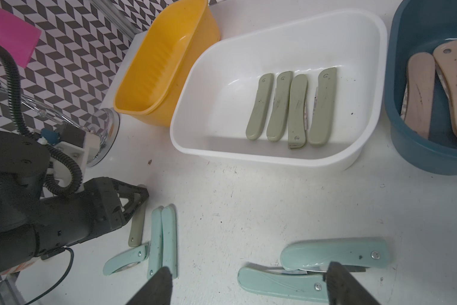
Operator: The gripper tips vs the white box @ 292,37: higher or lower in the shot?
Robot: lower
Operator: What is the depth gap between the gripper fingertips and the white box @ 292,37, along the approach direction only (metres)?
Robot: 0.227 m
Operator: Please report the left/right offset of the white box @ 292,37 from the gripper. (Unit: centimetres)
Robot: right by 6.9 cm
